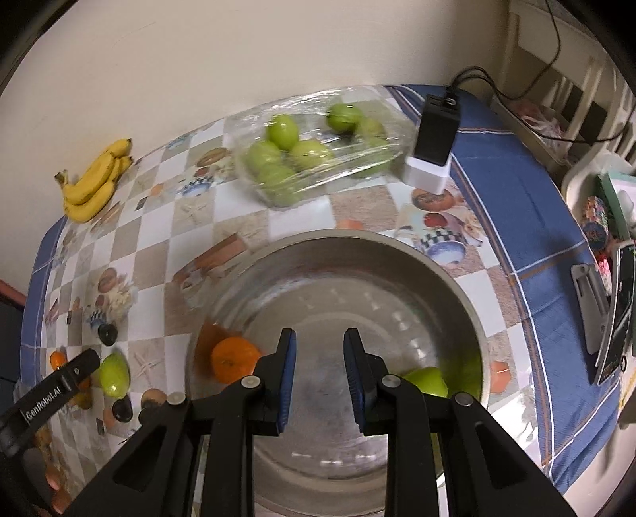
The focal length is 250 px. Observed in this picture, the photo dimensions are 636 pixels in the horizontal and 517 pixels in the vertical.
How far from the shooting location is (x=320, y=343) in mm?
194

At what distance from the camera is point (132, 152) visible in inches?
14.03

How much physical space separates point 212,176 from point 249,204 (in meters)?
0.09

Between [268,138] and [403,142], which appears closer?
[403,142]

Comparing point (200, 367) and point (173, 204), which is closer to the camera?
point (200, 367)

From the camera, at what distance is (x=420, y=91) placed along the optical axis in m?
0.33

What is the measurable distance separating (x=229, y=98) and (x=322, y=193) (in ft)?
0.94

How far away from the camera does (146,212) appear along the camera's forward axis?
29.0 cm

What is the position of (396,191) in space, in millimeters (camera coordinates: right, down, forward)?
(86, -89, 243)

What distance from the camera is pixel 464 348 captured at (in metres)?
0.16

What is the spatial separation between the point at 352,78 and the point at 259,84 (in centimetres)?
16.5

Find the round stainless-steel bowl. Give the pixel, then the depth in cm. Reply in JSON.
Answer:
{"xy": [454, 288], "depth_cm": 16.3}

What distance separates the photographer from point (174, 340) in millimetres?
212

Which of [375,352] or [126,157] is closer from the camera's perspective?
[375,352]

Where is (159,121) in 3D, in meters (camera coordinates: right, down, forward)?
(-0.296, -0.288, 0.323)

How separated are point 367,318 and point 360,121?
0.22m

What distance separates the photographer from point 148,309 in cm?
22.9

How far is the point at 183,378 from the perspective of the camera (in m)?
0.20
